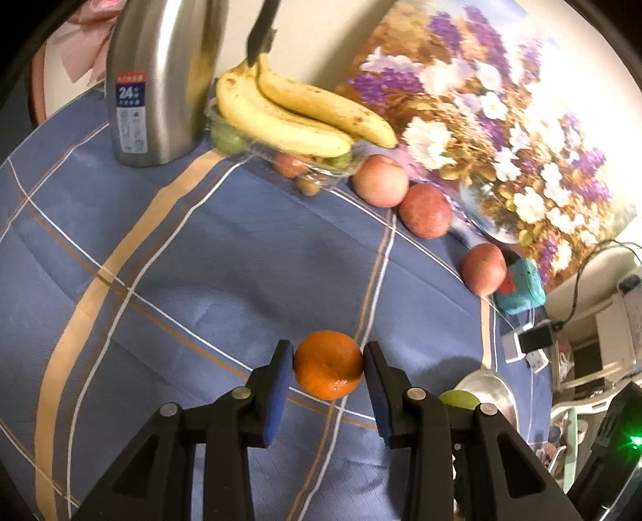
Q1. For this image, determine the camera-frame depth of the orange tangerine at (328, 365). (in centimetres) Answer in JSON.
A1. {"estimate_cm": 10.8}

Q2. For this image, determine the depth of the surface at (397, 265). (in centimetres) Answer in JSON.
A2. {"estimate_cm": 27.7}

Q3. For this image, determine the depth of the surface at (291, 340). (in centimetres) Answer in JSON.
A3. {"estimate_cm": 19.5}

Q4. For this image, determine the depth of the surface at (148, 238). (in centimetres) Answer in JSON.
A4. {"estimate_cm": 17.2}

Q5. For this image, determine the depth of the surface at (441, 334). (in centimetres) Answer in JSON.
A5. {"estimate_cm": 26.5}

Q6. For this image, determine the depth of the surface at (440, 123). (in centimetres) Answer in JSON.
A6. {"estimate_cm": 25.2}

